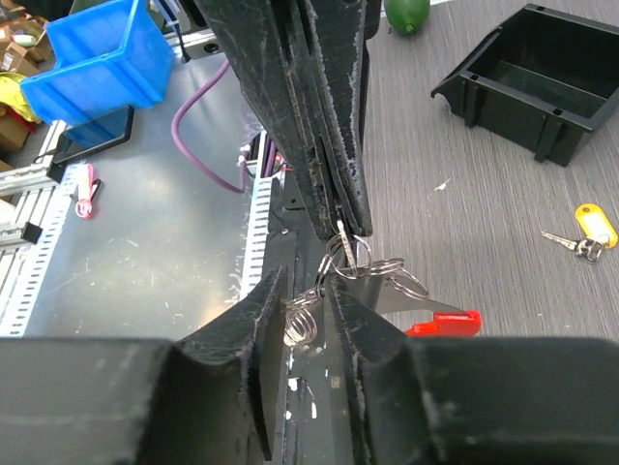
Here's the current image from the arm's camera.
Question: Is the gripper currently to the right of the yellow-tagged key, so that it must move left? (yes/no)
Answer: No

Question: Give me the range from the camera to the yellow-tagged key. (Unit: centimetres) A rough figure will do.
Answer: 36

